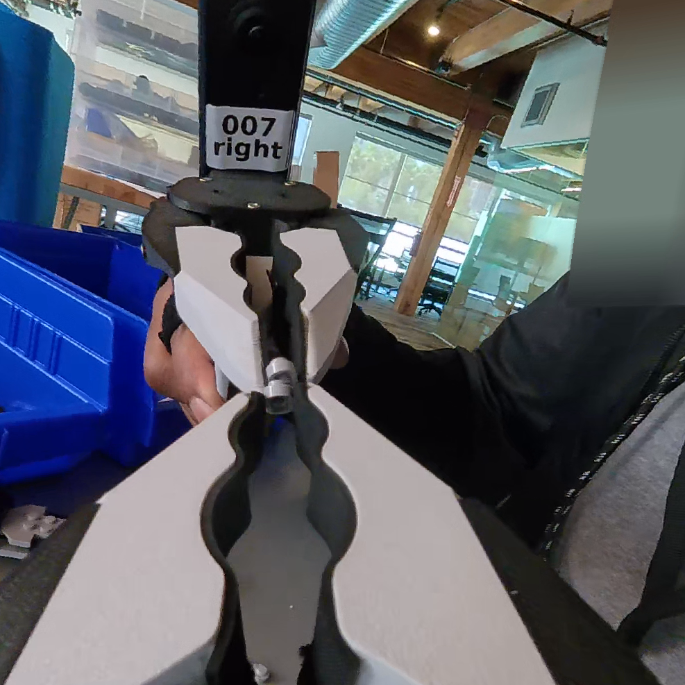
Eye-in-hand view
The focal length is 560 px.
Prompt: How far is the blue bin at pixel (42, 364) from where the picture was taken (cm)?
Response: 33.5 cm.

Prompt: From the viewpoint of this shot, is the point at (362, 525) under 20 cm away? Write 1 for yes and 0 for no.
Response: 1

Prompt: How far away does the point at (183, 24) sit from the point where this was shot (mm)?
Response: Looks like 1640 mm.

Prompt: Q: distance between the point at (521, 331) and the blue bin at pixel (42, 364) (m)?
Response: roughly 0.342 m

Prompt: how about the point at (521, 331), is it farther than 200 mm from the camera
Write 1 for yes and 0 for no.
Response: 1

